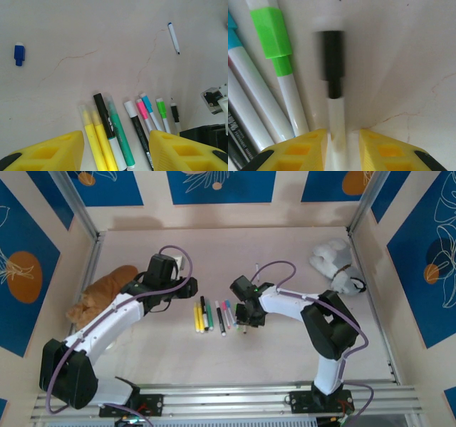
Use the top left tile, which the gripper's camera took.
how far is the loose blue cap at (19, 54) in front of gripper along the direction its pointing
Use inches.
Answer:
6.2 in.
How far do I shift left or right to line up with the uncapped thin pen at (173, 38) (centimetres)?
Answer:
Right by 14.9 cm.
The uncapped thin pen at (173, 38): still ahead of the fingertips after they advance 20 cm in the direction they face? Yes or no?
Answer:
Yes.
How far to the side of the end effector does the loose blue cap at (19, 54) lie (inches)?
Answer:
Left by 6.2 in.
